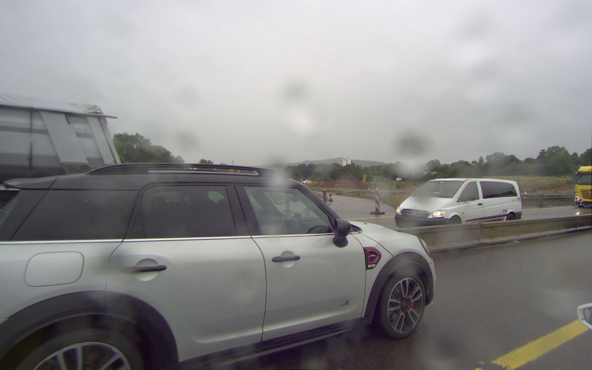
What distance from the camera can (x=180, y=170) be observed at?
7.47 feet

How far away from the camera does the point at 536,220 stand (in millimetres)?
9959

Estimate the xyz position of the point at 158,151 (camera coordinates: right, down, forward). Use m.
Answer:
(-3.62, -0.90, 7.90)

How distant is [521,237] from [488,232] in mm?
1745

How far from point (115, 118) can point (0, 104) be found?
6.85 feet

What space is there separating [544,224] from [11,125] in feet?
50.2

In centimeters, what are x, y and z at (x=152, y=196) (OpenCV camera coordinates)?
(-99, 6, 207)

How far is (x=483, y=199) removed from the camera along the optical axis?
10.1 meters

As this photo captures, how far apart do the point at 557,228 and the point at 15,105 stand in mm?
15870

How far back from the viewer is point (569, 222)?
37.8ft

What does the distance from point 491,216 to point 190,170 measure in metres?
10.9

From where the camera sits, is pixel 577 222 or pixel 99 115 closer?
pixel 99 115

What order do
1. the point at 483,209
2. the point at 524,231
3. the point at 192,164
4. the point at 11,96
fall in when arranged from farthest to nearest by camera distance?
the point at 483,209 → the point at 524,231 → the point at 11,96 → the point at 192,164

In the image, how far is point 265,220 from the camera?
244 centimetres

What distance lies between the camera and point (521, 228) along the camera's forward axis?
9.50 metres

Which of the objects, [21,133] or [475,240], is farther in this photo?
[475,240]

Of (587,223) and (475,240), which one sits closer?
(475,240)

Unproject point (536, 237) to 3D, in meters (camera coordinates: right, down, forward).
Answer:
(7.52, 1.54, 9.60)

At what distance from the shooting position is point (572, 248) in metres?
7.55

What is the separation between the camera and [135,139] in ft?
24.7

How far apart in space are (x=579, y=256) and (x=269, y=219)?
26.6 feet

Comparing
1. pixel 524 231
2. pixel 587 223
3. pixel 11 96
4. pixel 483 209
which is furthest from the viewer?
pixel 587 223

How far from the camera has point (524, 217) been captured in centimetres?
955
